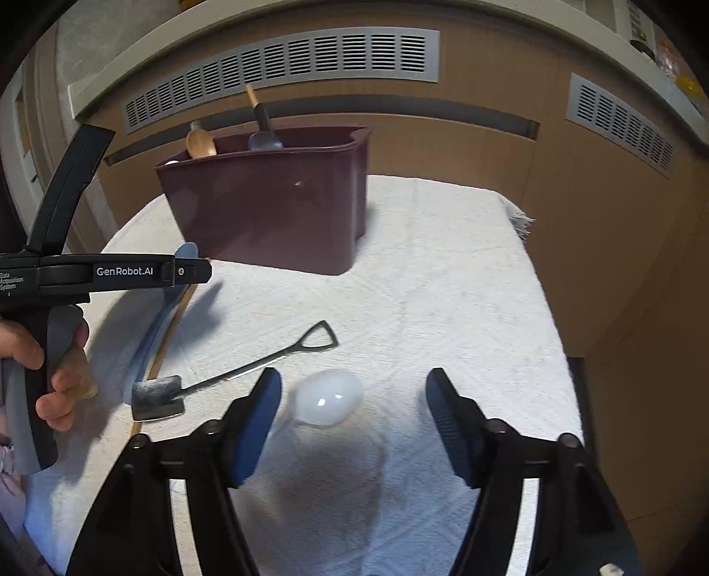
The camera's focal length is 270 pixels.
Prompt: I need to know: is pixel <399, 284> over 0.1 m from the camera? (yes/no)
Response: Yes.

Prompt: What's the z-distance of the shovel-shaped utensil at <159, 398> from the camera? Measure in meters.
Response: About 0.139 m.

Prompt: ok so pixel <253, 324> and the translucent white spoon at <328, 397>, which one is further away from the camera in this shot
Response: Pixel <253, 324>.

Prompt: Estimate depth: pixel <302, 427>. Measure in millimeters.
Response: About 138 mm.

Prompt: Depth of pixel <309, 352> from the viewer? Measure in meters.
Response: About 0.172 m.

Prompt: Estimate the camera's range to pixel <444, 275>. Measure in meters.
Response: About 0.217 m.

